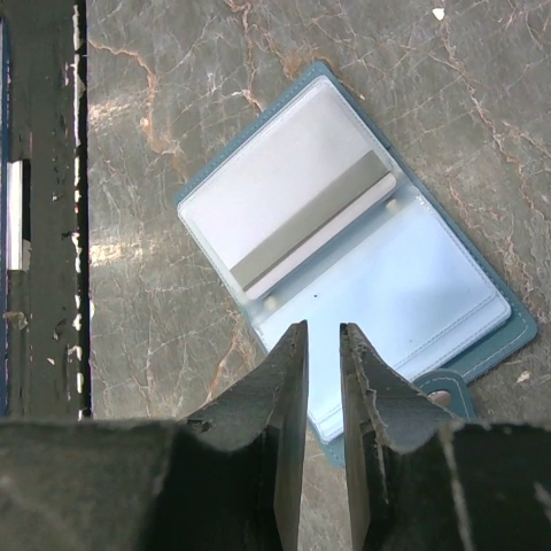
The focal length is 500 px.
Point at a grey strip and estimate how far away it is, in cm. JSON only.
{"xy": [365, 171], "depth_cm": 21.3}
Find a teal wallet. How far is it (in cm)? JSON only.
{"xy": [335, 247], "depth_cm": 21.8}
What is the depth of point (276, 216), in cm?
22.5
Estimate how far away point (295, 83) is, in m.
0.240
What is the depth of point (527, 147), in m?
0.202
